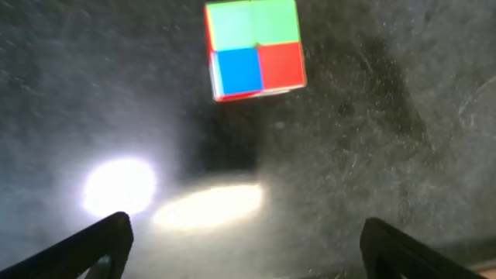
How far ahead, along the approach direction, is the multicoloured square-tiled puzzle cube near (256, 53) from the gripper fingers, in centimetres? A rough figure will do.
8 centimeters.
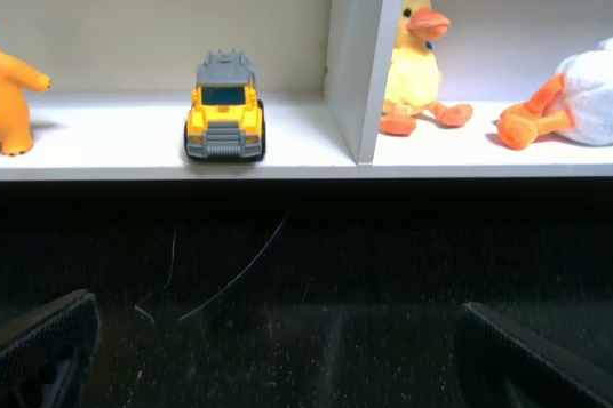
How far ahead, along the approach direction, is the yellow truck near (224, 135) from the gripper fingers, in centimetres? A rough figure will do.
19 centimeters.
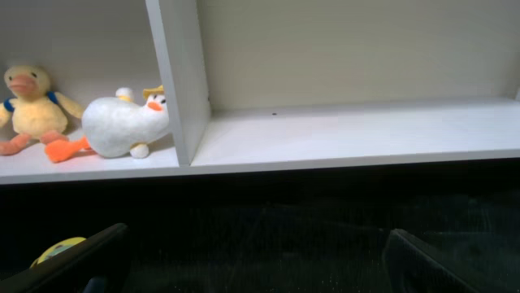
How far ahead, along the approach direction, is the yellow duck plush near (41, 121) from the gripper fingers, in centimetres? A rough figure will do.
27 centimeters.
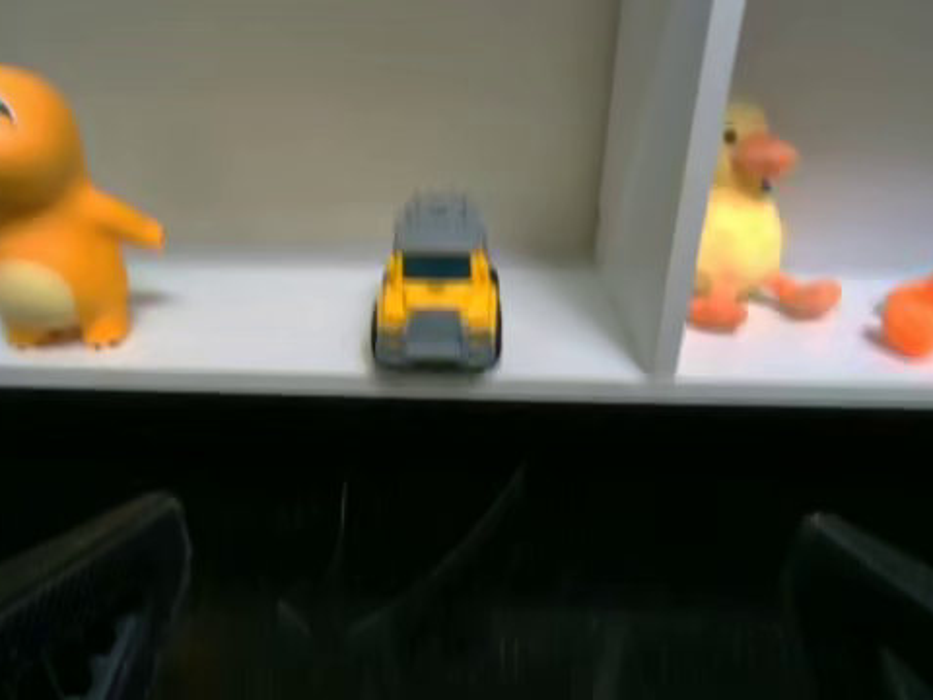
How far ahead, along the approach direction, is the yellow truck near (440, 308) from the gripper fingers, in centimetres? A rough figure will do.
19 centimeters.
